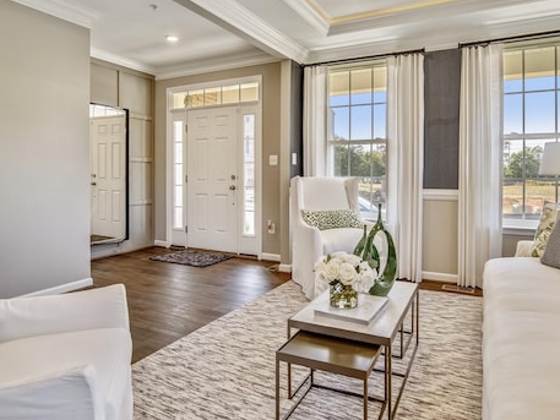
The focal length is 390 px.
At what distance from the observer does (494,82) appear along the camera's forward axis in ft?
11.7

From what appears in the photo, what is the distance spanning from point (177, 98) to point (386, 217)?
11.7ft

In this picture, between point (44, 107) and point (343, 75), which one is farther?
point (343, 75)

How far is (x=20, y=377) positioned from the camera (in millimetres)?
1262

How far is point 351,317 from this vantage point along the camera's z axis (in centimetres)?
173

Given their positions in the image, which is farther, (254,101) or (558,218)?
(254,101)

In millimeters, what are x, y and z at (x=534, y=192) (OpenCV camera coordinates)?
(2485, -168, 3628)

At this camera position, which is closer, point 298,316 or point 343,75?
point 298,316

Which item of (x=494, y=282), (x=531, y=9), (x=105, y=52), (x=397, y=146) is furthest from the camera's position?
(x=105, y=52)

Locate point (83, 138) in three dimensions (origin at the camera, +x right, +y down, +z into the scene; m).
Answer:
(-1.89, -0.70, 3.84)

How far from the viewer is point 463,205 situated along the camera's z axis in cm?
376

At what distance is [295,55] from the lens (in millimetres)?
4401

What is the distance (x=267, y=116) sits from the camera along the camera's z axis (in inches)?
190

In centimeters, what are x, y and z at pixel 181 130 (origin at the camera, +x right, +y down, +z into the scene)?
(-143, -118, 572)

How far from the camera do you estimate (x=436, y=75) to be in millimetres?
3888

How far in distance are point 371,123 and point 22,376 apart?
3.91m

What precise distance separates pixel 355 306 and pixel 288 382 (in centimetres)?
48

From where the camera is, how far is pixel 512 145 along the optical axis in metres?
3.68

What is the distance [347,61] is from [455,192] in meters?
1.89

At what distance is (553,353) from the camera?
133 cm

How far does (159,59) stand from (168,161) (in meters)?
1.43

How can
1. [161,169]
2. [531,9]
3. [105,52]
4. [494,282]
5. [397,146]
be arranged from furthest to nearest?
[161,169] → [105,52] → [397,146] → [531,9] → [494,282]

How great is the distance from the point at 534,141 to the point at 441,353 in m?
2.46
